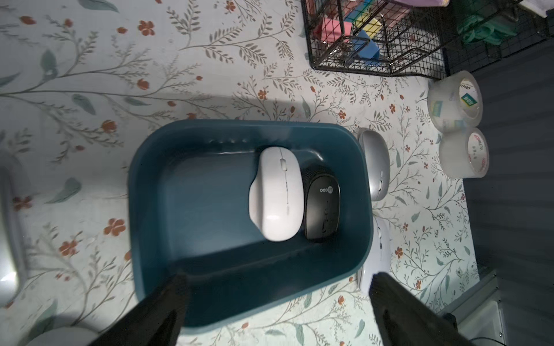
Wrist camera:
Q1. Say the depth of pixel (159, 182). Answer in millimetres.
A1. Somewhere near 200 millimetres.

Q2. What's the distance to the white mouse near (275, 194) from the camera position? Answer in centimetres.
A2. Around 22.2 centimetres.

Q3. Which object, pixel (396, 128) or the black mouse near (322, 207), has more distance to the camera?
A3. pixel (396, 128)

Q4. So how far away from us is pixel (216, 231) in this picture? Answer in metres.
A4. It's roughly 0.225 metres from the lens.

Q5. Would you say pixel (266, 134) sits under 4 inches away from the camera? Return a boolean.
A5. False

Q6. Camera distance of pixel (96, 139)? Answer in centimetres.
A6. Close to 18.9 centimetres.

